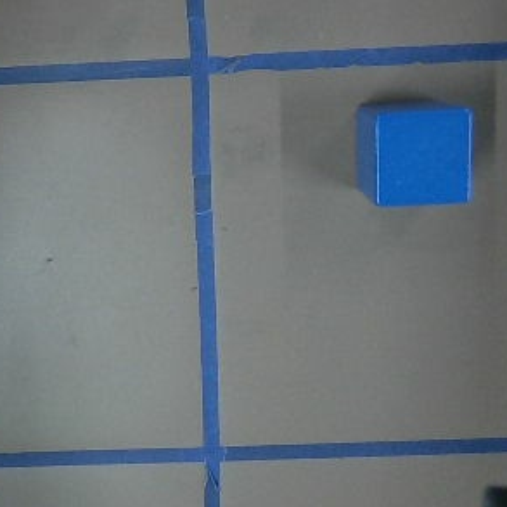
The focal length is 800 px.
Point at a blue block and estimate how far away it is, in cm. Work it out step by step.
Position in the image: (414, 142)
Edge pixels: (359, 153), (471, 153)
Size in the image = 471 - 359 = 112 px
Actual size ≈ 5.8 cm
Depth = focal length * actual size / size in the image = 800 * 5.8 / 112 = 41.4 cm
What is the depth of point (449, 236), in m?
0.470
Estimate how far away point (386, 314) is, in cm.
48.1
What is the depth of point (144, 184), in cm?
46.8
